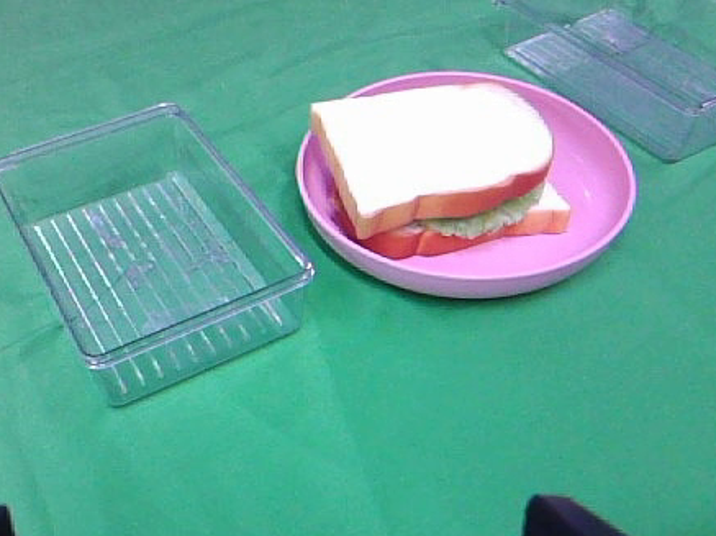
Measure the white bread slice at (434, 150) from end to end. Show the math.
Real size ≈ 13.7 cm
Endpoints: (331, 172), (547, 126)
Size in pixels = √((547 - 331)² + (172 - 126)²) = 221 px
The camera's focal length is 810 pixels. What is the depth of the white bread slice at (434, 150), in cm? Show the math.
Distance = focal length × real size / size in pixels = 810 × 13.7 / 221 = 50.2 cm
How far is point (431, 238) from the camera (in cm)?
49.3
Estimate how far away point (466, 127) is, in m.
0.505
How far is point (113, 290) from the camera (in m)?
0.500
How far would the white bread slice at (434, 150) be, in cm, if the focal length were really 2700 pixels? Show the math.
Distance = focal length × real size / size in pixels = 2700 × 13.7 / 221 = 167.4 cm
